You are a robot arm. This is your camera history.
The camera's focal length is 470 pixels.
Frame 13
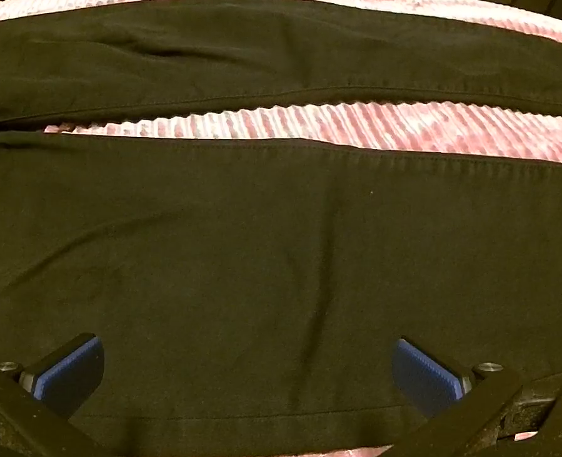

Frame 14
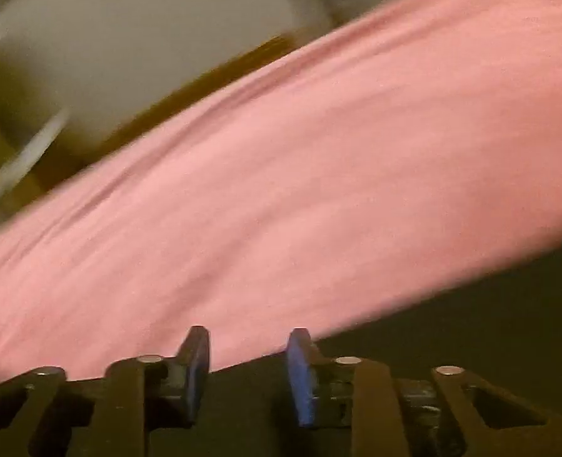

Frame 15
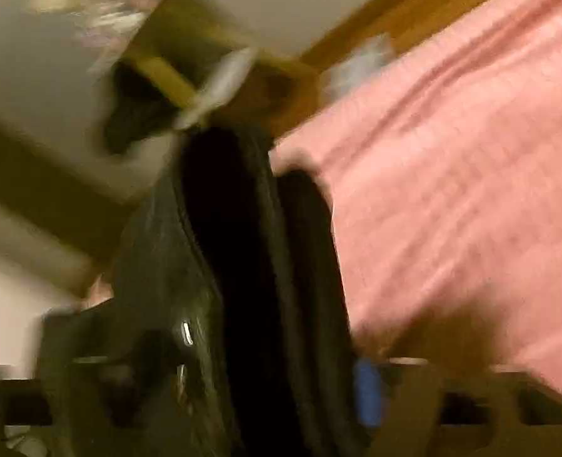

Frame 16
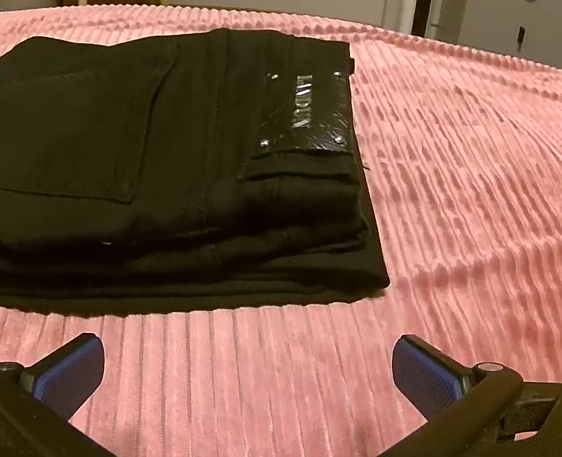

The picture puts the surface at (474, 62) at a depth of 19.3 in.
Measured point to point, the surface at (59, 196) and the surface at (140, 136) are 2.5 in apart.
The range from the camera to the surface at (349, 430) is 7.9 in.
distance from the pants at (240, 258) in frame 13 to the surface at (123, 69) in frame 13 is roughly 7.6 in
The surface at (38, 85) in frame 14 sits 65.2 in from the camera.
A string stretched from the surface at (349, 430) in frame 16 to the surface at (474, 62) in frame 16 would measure 17.8 in.
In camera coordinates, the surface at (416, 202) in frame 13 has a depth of 10.7 in.
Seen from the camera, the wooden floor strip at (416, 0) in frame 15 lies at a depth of 61.5 in.
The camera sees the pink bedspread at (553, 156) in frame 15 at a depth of 9.3 in.
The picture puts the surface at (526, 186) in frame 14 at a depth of 8.1 in.
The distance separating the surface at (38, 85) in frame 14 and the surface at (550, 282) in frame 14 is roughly 76.8 in.
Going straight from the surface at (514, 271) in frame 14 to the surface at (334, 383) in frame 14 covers 4.9 in.
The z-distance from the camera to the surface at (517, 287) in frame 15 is 8.8 in.
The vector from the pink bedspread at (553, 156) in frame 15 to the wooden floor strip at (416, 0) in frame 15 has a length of 63.0 in.
